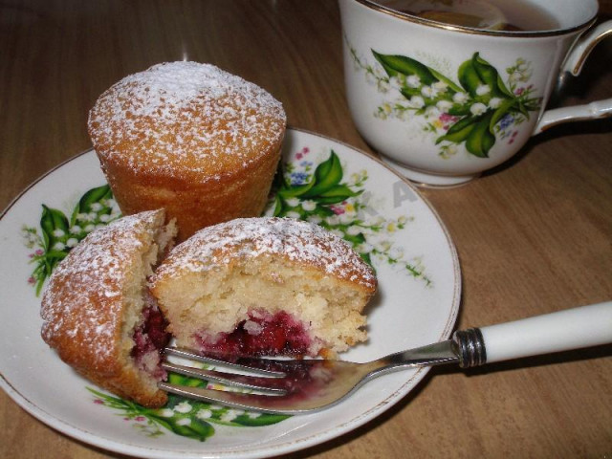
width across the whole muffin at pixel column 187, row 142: 2.6 in
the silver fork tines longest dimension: 3.4 in
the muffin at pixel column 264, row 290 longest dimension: 2.7 in
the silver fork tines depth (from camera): 9.4 in
